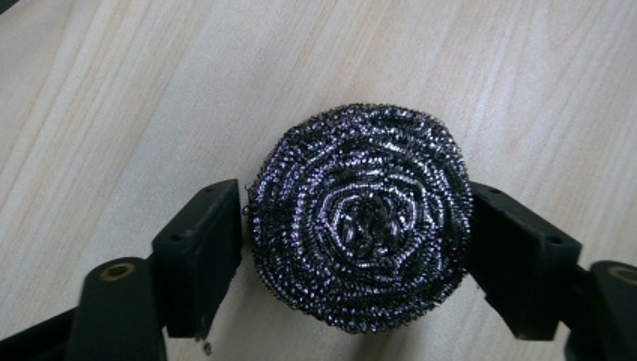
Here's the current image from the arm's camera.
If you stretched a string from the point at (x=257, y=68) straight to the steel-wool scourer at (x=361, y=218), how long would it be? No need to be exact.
70 mm
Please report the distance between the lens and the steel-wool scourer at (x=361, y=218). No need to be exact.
75 mm
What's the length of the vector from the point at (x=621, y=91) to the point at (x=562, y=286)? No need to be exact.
99 mm
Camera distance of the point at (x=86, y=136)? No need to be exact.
111 mm
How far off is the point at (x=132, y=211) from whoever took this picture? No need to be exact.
110 mm
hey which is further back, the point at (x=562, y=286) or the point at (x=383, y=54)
the point at (x=383, y=54)
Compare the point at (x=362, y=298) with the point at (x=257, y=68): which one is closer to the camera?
the point at (x=362, y=298)
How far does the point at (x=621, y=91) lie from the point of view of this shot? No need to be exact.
119 mm
